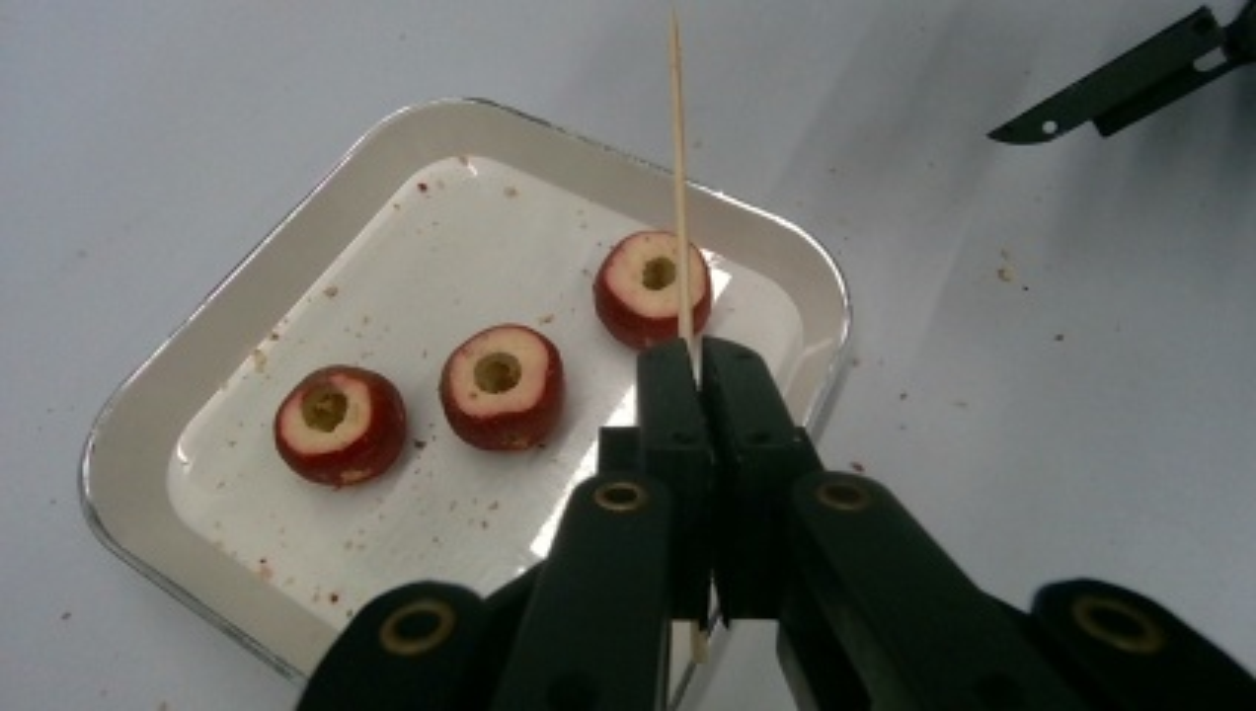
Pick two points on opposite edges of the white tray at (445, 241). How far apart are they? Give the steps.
Real size: about 15.2 cm
Edge pixels: (197, 611), (632, 159)
Size in pixels = sqrt((632 - 197)^2 + (611 - 159)^2) = 627 px
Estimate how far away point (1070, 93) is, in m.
0.14
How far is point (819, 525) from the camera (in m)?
0.07
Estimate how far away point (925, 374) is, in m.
0.17
